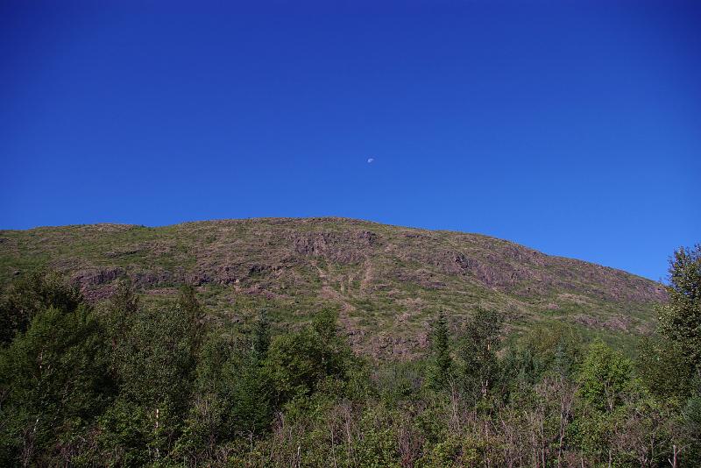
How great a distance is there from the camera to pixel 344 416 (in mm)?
34438

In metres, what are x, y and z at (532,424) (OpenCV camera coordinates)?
(12.52, 13.12, 28.16)

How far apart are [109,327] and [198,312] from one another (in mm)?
13849

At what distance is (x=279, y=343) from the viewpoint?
4794cm

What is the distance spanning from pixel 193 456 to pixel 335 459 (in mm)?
11021

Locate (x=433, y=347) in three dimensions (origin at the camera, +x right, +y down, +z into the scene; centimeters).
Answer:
(1223, 1676, 6041)

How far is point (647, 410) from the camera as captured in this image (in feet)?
89.4

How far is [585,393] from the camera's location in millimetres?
52062

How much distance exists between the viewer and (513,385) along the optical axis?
50500 millimetres

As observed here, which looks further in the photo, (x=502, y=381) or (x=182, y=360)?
(x=502, y=381)

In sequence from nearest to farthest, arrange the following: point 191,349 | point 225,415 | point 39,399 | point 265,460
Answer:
point 265,460, point 39,399, point 225,415, point 191,349

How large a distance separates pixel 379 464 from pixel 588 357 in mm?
49691

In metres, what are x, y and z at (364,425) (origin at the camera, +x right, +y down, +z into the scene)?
(1.02, 13.53, 28.91)

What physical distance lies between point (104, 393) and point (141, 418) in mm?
14069

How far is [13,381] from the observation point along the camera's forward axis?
33.3 m

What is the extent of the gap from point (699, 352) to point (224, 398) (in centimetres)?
3951

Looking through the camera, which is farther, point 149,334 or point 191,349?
point 191,349

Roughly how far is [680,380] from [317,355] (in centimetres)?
3394

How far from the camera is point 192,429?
27250 mm

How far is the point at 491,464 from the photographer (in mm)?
23609

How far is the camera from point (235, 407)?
41.3 meters

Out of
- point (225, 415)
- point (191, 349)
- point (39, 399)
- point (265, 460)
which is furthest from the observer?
point (191, 349)

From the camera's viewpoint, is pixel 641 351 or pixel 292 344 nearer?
pixel 641 351
